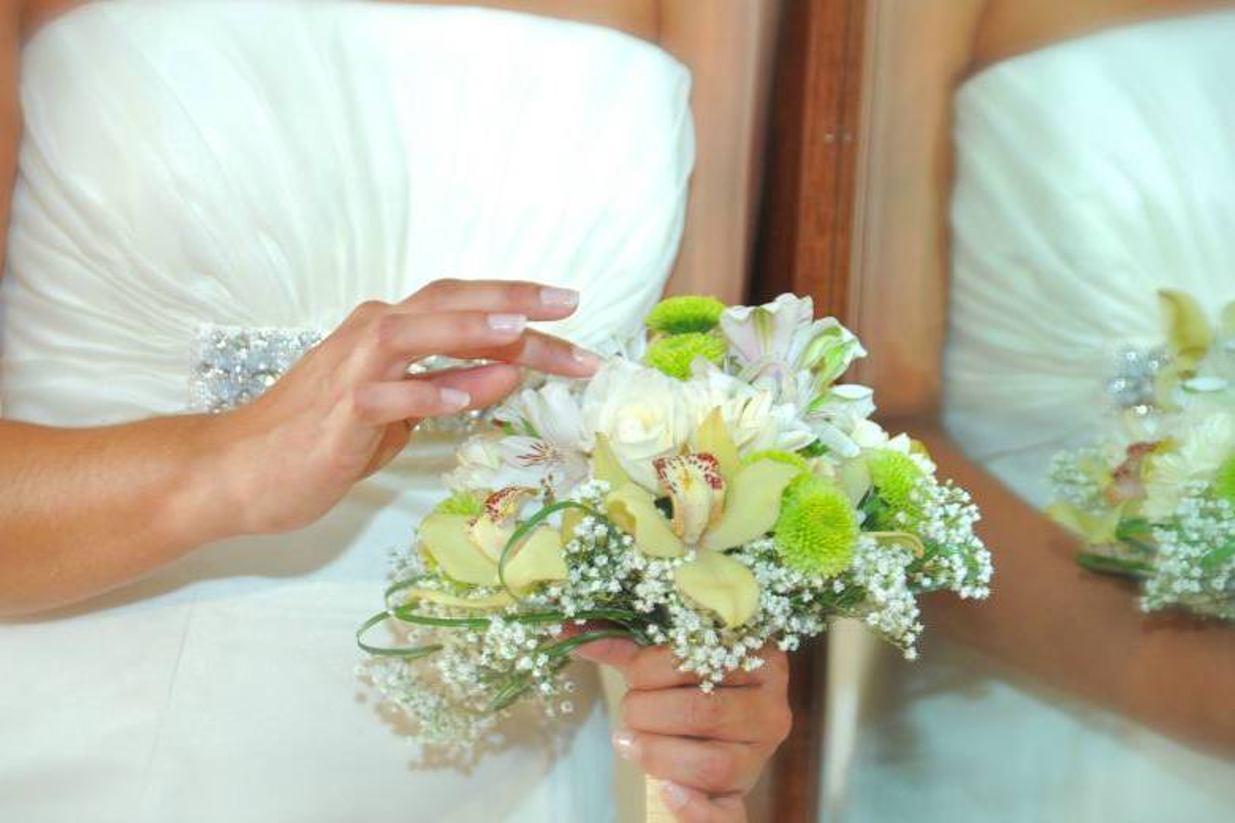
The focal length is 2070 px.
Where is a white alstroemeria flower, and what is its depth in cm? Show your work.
Location: (789, 347)
Edges: (721, 323), (847, 367)
Size in the image = sqrt((847 - 721)^2 + (367 - 323)^2) = 133 px
Real size: about 5.7 cm
Depth = focal length * real size / size in the image = 2070 * 5.7 / 133 = 88.7 cm
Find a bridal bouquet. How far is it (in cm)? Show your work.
Location: (668, 518)
Edges: (360, 637), (911, 442)
Size in the image = sqrt((911 - 360)^2 + (637 - 442)^2) = 584 px
Real size: about 23.5 cm
Depth = focal length * real size / size in the image = 2070 * 23.5 / 584 = 83.3 cm
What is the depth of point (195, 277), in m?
1.048
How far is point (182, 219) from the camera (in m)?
1.039
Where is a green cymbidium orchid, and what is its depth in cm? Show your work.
Location: (702, 516)
Edges: (602, 439), (757, 606)
Size in the image = sqrt((757 - 602)^2 + (606 - 439)^2) = 228 px
Real size: about 8.8 cm
Depth = focal length * real size / size in the image = 2070 * 8.8 / 228 = 79.9 cm
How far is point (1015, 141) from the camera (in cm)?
105.2
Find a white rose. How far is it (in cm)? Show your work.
Location: (637, 415)
Edges: (605, 366), (664, 455)
Size in the image = sqrt((664 - 605)^2 + (455 - 366)^2) = 107 px
Real size: about 4.2 cm
Depth = focal length * real size / size in the image = 2070 * 4.2 / 107 = 81.3 cm
